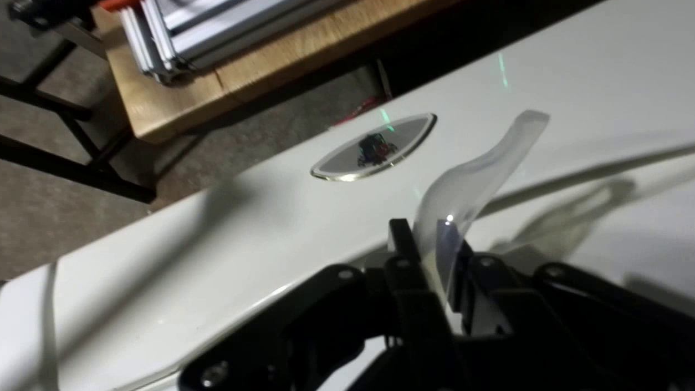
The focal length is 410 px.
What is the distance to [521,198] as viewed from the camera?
0.804ft

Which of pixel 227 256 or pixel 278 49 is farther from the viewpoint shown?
pixel 278 49

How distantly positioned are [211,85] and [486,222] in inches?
11.77

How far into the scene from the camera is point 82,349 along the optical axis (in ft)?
0.962

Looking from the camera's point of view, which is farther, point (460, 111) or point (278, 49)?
point (278, 49)

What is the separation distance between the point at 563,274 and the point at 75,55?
5.915 ft

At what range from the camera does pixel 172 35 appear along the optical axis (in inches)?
14.78

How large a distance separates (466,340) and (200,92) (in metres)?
0.383

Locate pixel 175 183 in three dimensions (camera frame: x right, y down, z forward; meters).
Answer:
(-0.565, -0.038, 1.345)

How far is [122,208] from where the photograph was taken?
137.8cm

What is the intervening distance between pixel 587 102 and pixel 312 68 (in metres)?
0.254

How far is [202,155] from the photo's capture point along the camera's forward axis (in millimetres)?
1338

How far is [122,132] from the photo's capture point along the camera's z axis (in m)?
1.241

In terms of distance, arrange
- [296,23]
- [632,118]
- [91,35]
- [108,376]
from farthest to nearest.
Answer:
[91,35] → [296,23] → [108,376] → [632,118]

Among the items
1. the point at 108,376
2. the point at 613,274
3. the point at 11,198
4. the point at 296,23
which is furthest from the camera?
the point at 11,198

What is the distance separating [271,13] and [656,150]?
12.23 inches

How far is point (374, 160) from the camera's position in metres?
0.286

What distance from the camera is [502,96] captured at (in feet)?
0.927

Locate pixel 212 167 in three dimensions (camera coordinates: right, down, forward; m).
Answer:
(-0.437, -0.092, 1.323)

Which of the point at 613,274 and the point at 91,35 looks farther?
the point at 91,35

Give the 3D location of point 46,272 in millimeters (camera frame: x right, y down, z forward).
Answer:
(-260, 67, 354)

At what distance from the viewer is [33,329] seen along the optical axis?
32.2 cm

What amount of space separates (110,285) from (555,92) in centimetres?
35.5
